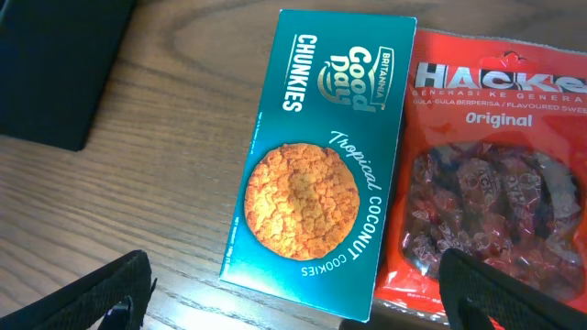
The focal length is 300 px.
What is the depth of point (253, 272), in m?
0.155
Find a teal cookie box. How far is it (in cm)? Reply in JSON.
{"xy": [331, 105], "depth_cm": 16.1}
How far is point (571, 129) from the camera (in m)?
0.149
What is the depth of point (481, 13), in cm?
19.5
